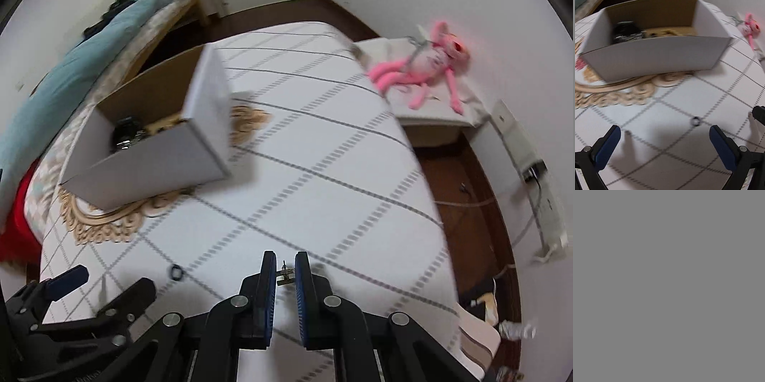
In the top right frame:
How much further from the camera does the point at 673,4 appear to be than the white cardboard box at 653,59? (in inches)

Around 1 inch

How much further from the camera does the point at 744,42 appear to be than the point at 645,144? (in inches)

Around 3 inches

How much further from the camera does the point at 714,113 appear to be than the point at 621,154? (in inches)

Around 1 inch

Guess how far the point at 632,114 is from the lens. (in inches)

Around 5 inches

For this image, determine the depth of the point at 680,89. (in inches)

Around 6 inches

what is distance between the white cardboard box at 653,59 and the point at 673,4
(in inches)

Around 5 inches

